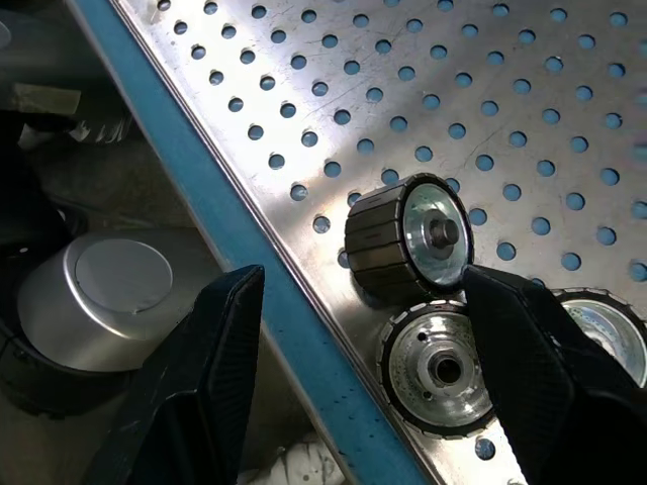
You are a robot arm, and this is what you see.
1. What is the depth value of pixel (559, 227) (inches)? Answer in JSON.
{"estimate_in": 5.9}
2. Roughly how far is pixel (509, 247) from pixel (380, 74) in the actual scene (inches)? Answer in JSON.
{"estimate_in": 3.5}
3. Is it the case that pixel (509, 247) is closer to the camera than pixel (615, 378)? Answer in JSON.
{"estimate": false}
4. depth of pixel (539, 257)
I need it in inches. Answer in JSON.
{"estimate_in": 5.8}
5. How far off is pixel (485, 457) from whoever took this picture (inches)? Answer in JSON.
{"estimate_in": 4.8}
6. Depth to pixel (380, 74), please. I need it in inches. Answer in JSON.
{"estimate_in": 6.6}
